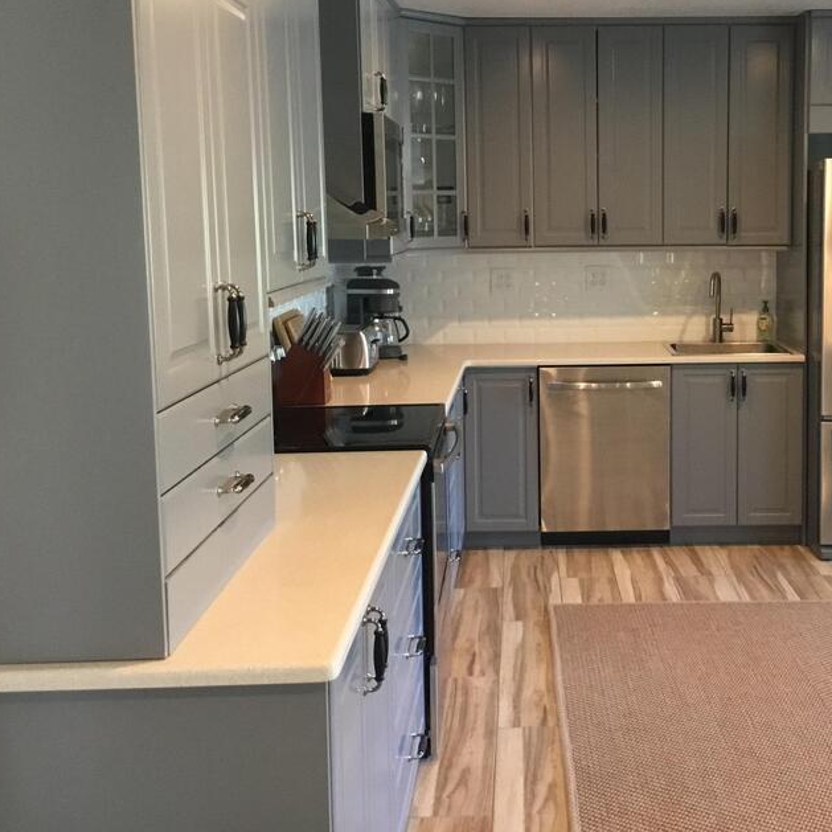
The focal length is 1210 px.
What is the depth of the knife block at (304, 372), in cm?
422.0
